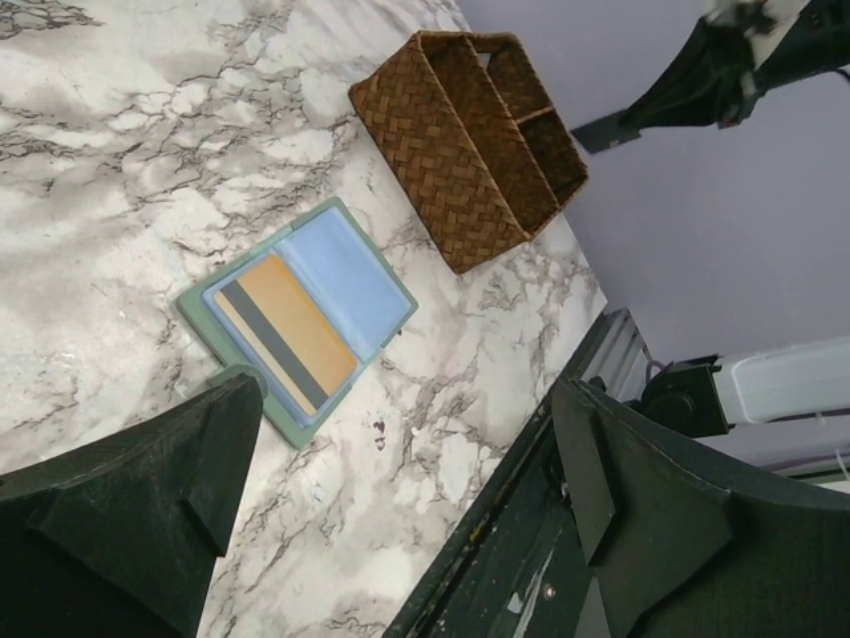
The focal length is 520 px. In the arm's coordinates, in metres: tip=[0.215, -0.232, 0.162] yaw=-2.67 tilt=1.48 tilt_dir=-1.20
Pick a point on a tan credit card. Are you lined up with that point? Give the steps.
Tan credit card: at (267, 305)
Where the gripper would land if lowered straight down: (177, 487)
Offset right in the picture ≈ 0.021 m
Offset up in the picture ≈ 0.106 m
Picture right, in the arm's axes = (cos(yaw), sin(yaw)) = (cos(-2.67), sin(-2.67)) = (-0.891, -0.454)
Picture up, in the arm's axes = (-sin(yaw), cos(yaw)) = (0.454, -0.891)
Move = offset right × picture right + offset up × picture up = 0.021 × (-0.891, -0.454) + 0.106 × (0.454, -0.891) = (0.029, -0.104) m
Goal = tip + move = (0.215, -0.232) + (0.029, -0.104) = (0.244, -0.336) m
Distance to move = √(0.029² + (-0.104)²) = 0.108 m
Lined up (within 0.02 m)? 0.108 ≥ 0.02, so no
